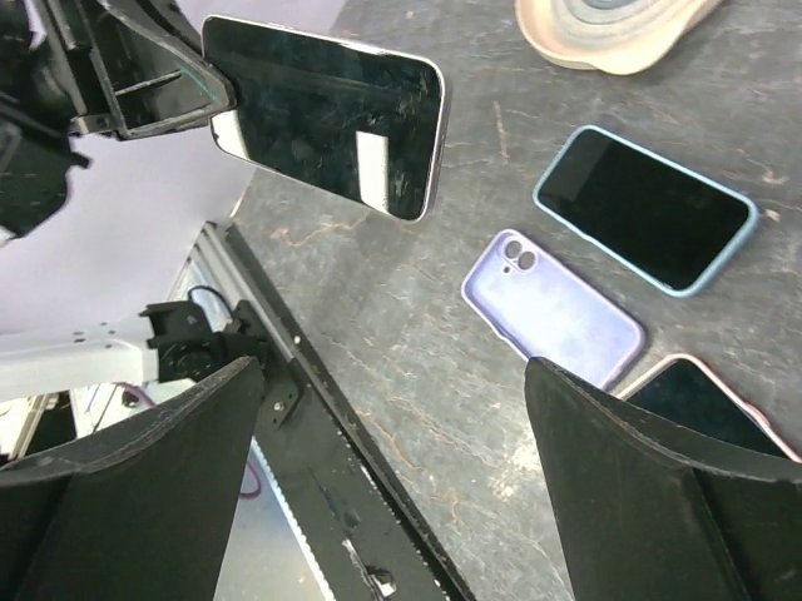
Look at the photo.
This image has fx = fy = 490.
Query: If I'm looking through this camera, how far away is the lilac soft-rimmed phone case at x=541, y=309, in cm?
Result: About 39.6 cm
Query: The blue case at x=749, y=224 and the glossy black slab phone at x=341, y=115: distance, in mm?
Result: About 261 mm
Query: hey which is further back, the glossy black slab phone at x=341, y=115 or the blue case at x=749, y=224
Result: The blue case
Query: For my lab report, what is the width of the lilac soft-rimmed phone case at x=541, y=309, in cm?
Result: About 7.7 cm
